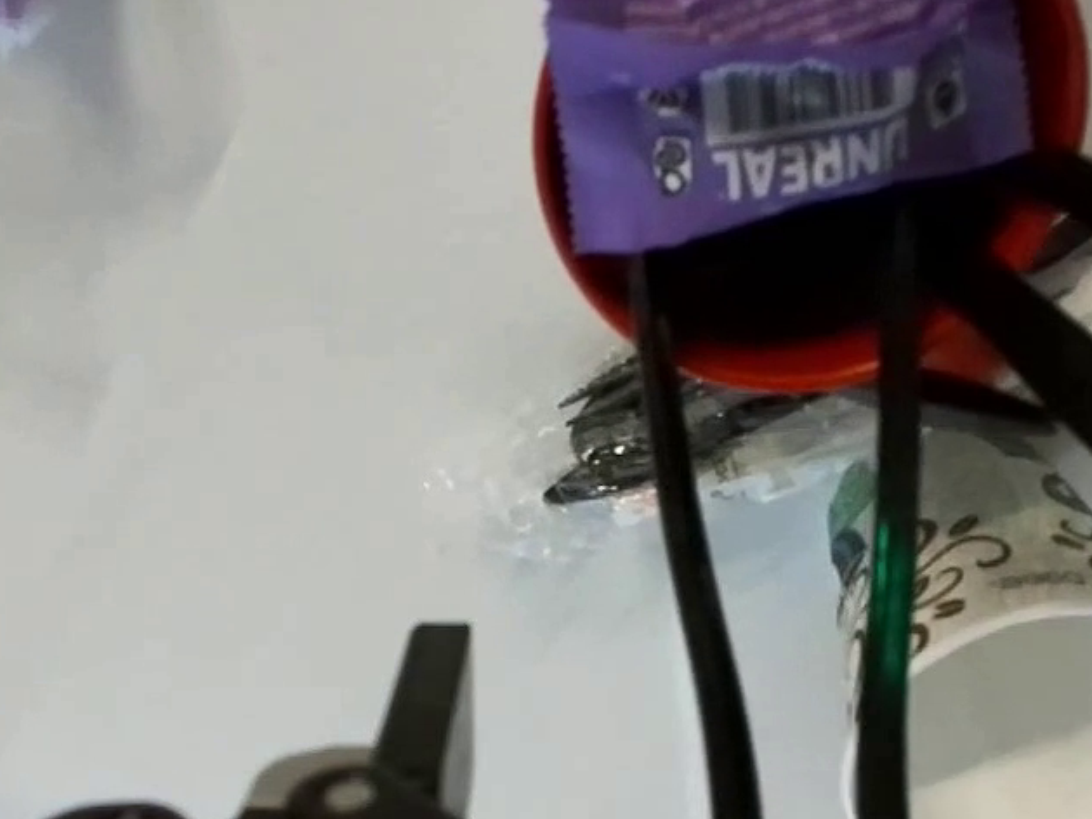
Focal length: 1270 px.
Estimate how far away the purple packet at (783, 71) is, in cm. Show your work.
Actual size ~ 7.0 cm
Opposite edges: (556, 99), (1019, 43)
Size in pixels = sqrt((1019 - 556)**2 + (99 - 43)**2) = 466 px
Distance from the camera = focal length * actual size / size in pixels = 1270 * 7.0 / 466 = 19.1 cm
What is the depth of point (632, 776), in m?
0.427
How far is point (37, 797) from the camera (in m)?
0.436
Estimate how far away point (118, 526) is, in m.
0.373
